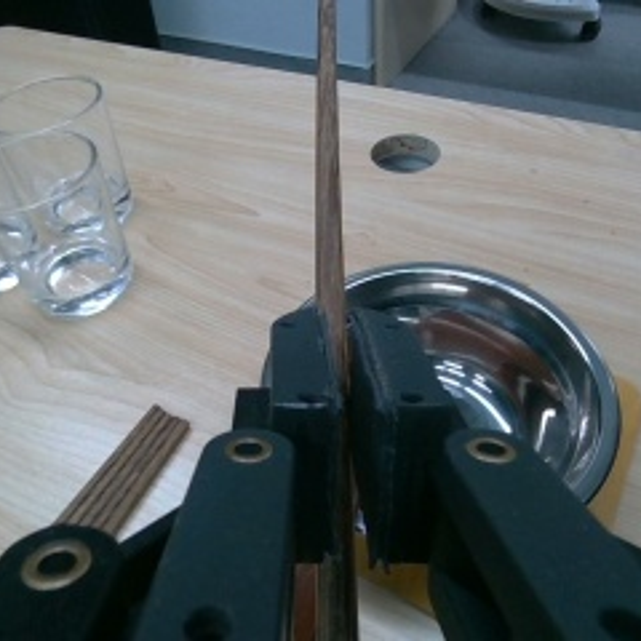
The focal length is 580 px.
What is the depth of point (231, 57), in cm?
177.1
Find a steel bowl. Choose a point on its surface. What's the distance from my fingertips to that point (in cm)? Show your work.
Where the fingertips would meet: pixel (332, 354), depth ≈ 11.2 cm
Steel bowl: pixel (522, 369), depth ≈ 25.5 cm
Ahead = object depth − fingertip depth = 25.5 − 11.2 = 14.3 cm
Right of the fingertips ≈ 9.5 cm
Down from the fingertips ≈ 1.5 cm
Total distance = √(ahead² + right² + down²) = √(14.3² + 9.5² + 1.5²) = 17.2 cm
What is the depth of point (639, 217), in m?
0.35
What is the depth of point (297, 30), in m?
1.63
